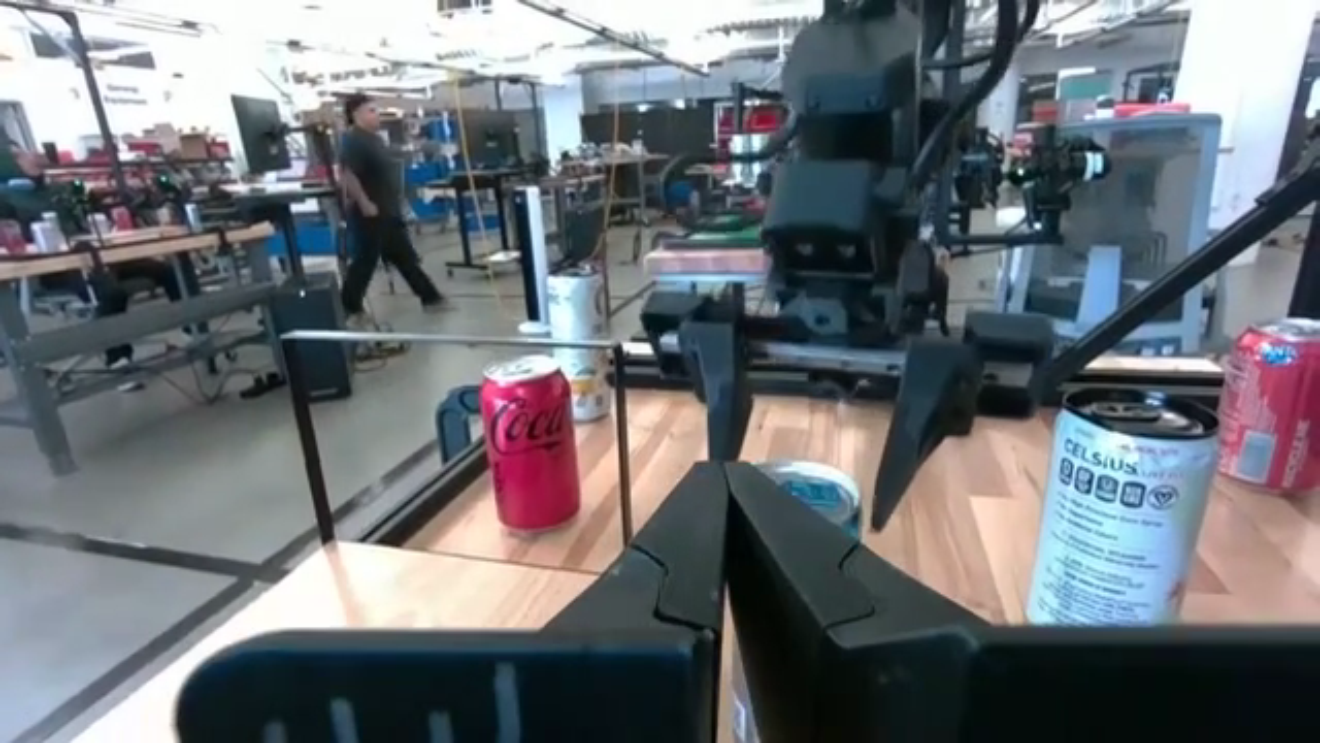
- To shove the white can at (x=1135, y=455) toward the middle of the image, which side of it do you press on, left or right?
- Right.
- If they were matching objects, which would take up more pixels in this wrist-camera shot, the red can at (x=524, y=389) or the white can at (x=1135, y=455)?
- The white can.
- Reading across the image the way English is read, which one comes earlier, the white can at (x=1135, y=455) or the red can at (x=524, y=389)?
- The red can.
